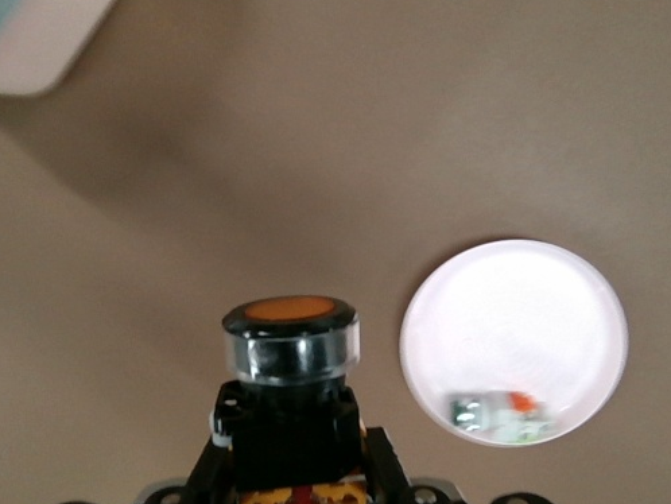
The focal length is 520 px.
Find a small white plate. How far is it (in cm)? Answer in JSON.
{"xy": [514, 314], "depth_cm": 45.4}
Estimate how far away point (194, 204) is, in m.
0.481
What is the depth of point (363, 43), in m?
0.436
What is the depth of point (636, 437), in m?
0.462
